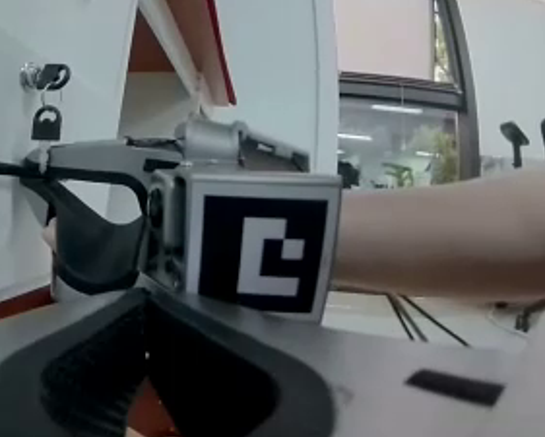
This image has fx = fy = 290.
Find the distance between the spot at pixel (185, 210) and the spot at pixel (218, 107). Use m. Roughly is fine. Number only.
1.34
Could you estimate how far the spot at pixel (35, 107) is from the camera (m)? Roughly is fine. Number only.
0.15
Which is the far one, the spot at pixel (185, 210) or the spot at pixel (218, 107)?
spot at pixel (218, 107)
From this vantage point, how far off is the spot at pixel (35, 321) (m)? Roughly is fine. Number only.
0.07
Tell me how far into the scene the spot at pixel (293, 6) sits, measured from the camera. Use m. Roughly is fine. Number only.
1.35
If I'm looking through this camera, how far away is the spot at pixel (361, 111) (m)? Roughly is fine. Number only.
1.74
Quick sanity check: the spot at pixel (289, 166) more than 0.08 meters out from the camera? (yes/no)
Yes
